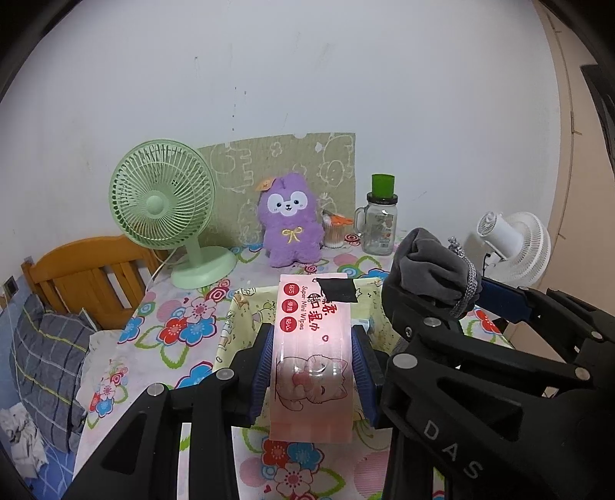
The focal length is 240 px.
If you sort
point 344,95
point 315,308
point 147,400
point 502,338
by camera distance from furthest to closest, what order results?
point 344,95 → point 502,338 → point 315,308 → point 147,400

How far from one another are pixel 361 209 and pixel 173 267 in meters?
0.496

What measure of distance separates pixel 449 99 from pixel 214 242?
81.0 centimetres

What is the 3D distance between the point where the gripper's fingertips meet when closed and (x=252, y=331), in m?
0.207

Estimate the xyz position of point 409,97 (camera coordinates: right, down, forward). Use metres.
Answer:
(0.265, -0.458, 0.469)

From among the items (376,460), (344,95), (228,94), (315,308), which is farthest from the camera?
(344,95)

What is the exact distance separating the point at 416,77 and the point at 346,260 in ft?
1.801

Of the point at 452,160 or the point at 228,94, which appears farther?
the point at 452,160

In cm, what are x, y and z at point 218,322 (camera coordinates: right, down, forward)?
(-16.0, 9.5, 38.7)

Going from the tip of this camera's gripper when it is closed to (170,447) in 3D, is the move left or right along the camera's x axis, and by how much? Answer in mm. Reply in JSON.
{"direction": "left", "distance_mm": 41}

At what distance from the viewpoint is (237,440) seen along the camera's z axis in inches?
8.37

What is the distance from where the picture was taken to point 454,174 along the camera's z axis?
1.959 ft

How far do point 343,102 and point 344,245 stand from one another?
1.215 ft

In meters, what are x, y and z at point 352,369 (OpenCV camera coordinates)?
(0.020, 0.048, 0.103)

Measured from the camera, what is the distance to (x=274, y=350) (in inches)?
4.30

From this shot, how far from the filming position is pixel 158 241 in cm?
38.2

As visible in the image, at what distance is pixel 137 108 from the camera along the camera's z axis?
382 millimetres

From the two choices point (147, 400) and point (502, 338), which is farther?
point (502, 338)

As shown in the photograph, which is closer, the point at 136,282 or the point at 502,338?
the point at 502,338

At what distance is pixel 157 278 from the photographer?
0.519 meters

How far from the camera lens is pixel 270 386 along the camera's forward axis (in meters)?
0.102

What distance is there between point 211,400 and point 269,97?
59.7cm

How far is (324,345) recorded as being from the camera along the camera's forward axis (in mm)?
110

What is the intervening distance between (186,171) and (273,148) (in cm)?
25.8

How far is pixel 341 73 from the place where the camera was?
0.429m

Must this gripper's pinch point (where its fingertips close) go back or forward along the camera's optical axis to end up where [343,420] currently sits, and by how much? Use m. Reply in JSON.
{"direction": "back", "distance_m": 0.038}

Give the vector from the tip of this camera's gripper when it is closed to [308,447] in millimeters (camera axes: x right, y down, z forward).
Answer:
(-2, 162, 77)
